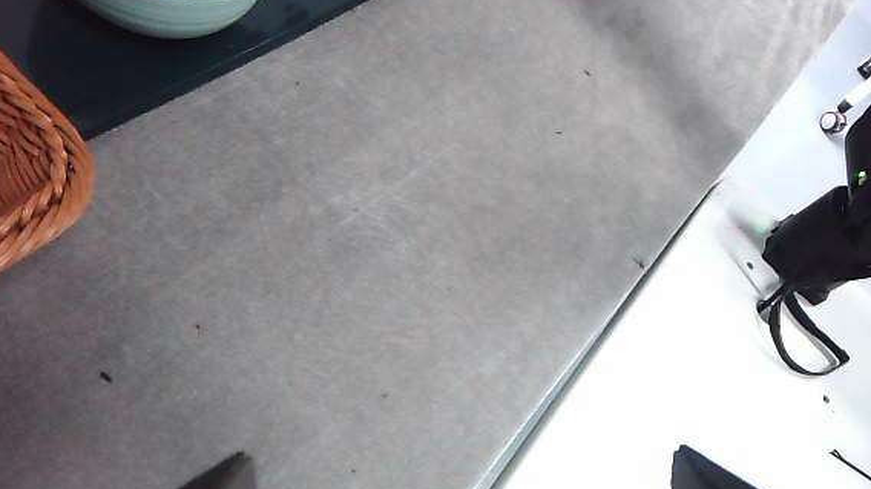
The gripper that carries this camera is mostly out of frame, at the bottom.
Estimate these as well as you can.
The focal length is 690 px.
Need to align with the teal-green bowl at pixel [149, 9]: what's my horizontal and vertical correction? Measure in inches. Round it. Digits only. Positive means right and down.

[-6, -3]

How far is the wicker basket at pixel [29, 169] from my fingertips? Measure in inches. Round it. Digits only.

9

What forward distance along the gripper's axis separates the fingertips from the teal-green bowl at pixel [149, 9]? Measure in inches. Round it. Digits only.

10

